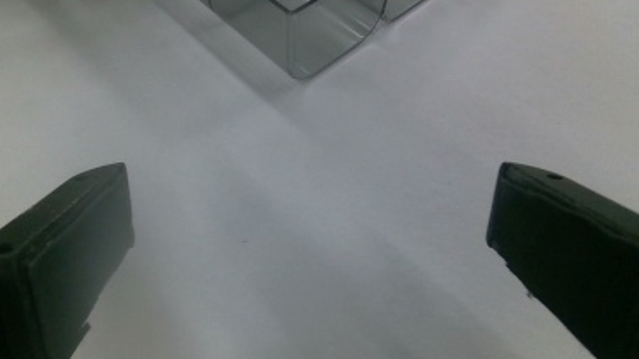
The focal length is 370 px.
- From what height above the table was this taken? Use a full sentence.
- The lens's height over the table is 5.3 inches.
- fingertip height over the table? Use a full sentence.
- The tool tip's height over the table is 1.4 inches.
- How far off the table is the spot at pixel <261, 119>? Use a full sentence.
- Relative to the table, the height of the spot at pixel <261, 119> is 0.0 inches.
